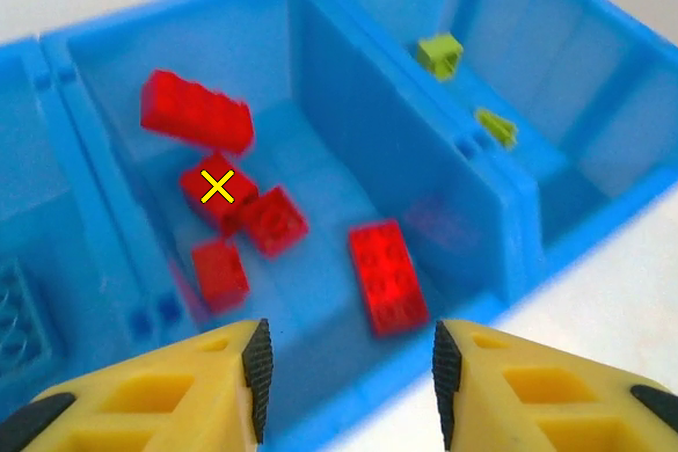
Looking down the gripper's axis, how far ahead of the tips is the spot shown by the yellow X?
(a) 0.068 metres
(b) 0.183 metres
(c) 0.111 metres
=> b
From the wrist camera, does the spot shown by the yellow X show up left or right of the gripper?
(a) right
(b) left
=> b
